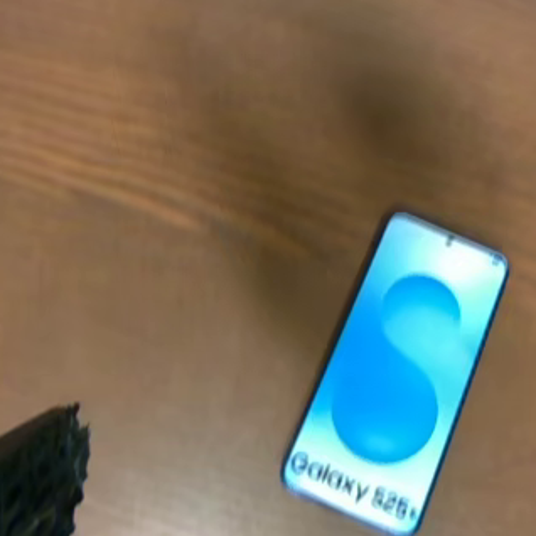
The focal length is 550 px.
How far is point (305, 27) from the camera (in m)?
0.341
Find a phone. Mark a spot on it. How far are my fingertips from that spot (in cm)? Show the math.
Where the fingertips would meet: at (325, 440), depth ≈ 9.5 cm
Phone: at (366, 454), depth ≈ 27.5 cm
Ahead = object depth - fingertip depth = 27.5 - 9.5 = 18.0 cm
Right of the fingertips ≈ 1.9 cm
Down from the fingertips ≈ 7.1 cm
Total distance = sqrt(ahead^2 + right^2 + down^2) = sqrt(18.0^2 + 1.9^2 + 7.1^2) = 19.4 cm
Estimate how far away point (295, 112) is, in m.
0.327
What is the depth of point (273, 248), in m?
0.306
